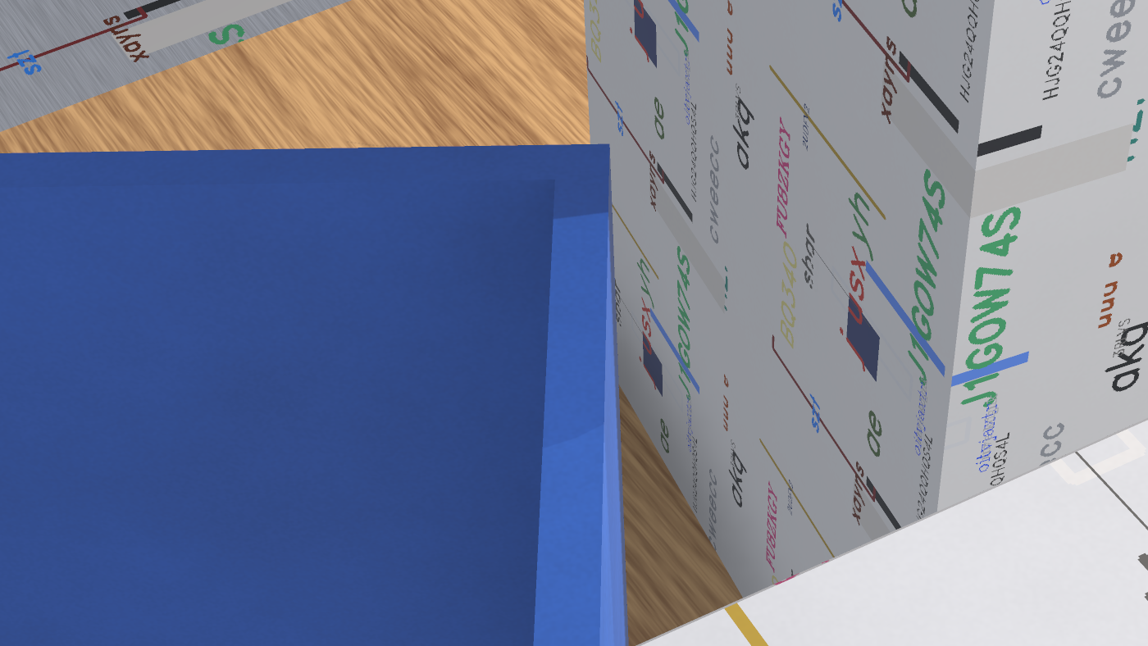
Input: hey which is further back, the point at (229, 428) or the point at (478, 137)
1) the point at (229, 428)
2) the point at (478, 137)
Output: 2)
Input: Find the depth of the point at (92, 232).
1) 12.0 in
2) 7.6 in
3) 18.9 in
Output: 1)
Input: Is the point at (410, 330) nearer to the camera than the point at (776, 477), or the other way round?
1) the point at (776, 477)
2) the point at (410, 330)
Output: 2)
Input: Compute the depth of the point at (589, 55) in camera coordinates.
1) 35.9 in
2) 8.7 in
3) 17.7 in
4) 4.3 in
Output: 3)
Input: How far is the point at (1045, 187) from me, looking through this camera?
1) 5.2 in
2) 11.9 in
3) 7.9 in
4) 17.9 in
Output: 2)
Input: How far is the point at (776, 477) from the point at (229, 428)?
1) 4.8 in
2) 2.6 in
Output: 1)
